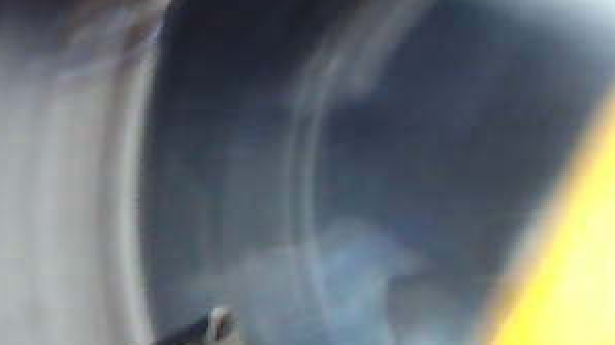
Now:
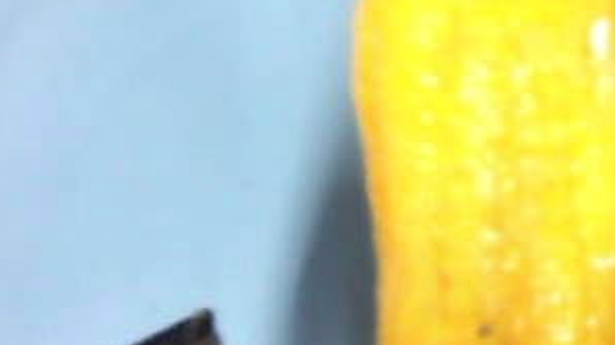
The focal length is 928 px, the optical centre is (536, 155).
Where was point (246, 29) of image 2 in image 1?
out of view
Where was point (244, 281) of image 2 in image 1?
out of view
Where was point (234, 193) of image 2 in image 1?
out of view
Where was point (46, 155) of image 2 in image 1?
out of view
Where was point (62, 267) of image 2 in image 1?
out of view
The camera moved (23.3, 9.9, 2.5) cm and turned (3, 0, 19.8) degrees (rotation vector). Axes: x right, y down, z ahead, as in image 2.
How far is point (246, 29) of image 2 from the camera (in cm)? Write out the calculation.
Match in image 1: out of view, so can't triangulate
Estimated depth ≈ 15.3 cm
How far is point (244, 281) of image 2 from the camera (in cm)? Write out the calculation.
Match in image 1: out of view, so can't triangulate
Estimated depth ≈ 15.0 cm
